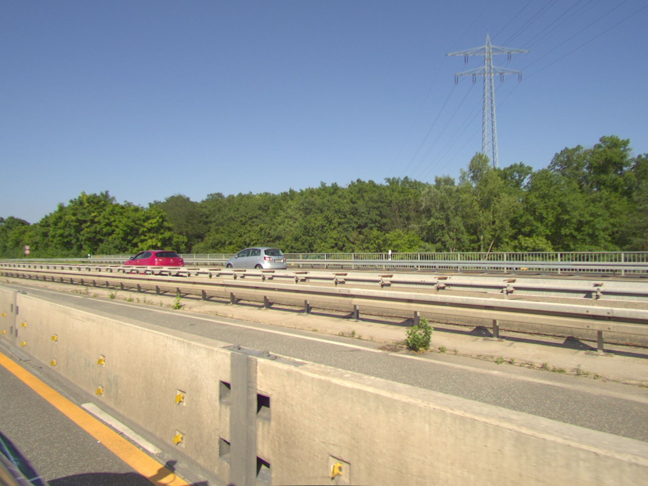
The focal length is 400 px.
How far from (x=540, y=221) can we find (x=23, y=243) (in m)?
90.4

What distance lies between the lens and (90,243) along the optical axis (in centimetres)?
6141

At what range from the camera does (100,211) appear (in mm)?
61366

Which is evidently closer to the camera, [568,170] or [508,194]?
[508,194]

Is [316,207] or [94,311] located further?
[316,207]

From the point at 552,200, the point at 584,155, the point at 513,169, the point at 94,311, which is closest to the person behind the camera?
the point at 94,311

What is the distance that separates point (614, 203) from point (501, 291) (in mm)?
48651

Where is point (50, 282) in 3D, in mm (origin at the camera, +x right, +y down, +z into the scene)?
(-14536, 2018, 21477)

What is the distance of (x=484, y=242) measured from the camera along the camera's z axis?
148 ft

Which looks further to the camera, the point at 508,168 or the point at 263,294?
the point at 508,168

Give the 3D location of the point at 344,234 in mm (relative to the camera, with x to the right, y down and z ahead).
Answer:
(2564, -1031, 50162)

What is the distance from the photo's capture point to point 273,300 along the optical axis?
33.7ft

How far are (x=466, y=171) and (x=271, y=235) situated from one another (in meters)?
28.0

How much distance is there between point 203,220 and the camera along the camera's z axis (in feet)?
234

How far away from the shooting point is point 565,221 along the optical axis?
43.8 metres

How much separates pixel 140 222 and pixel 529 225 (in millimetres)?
52561

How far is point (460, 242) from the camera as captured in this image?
4419 cm

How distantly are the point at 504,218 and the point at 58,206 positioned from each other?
66.3 meters

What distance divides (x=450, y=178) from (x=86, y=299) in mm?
40647

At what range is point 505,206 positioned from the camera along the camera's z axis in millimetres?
45332

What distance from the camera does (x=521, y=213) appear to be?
152 ft

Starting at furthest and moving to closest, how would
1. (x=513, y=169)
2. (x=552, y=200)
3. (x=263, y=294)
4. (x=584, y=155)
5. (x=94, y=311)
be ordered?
(x=513, y=169)
(x=584, y=155)
(x=552, y=200)
(x=94, y=311)
(x=263, y=294)

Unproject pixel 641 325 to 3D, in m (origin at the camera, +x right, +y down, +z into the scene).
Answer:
(3.73, 0.94, 4.76)
